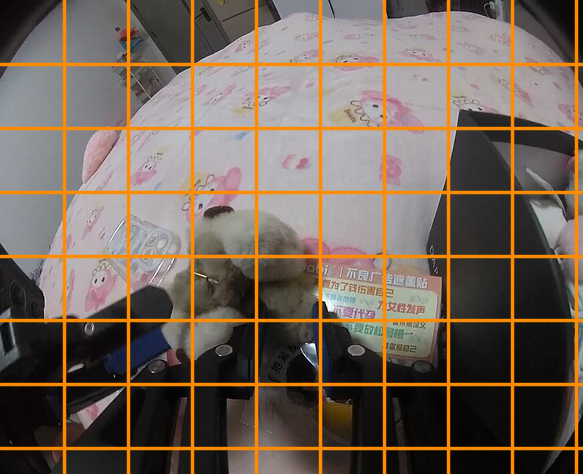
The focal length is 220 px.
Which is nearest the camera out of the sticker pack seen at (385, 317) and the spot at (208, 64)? The sticker pack seen at (385, 317).
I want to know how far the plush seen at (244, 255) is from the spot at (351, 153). 13.5 cm.
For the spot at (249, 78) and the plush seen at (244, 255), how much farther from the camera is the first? 26.9 cm.
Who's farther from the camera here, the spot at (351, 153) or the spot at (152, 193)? The spot at (152, 193).
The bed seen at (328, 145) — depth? 19.2 cm.
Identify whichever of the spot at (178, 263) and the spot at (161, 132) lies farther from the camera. The spot at (161, 132).
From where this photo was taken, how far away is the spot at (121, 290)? 20.6 cm.
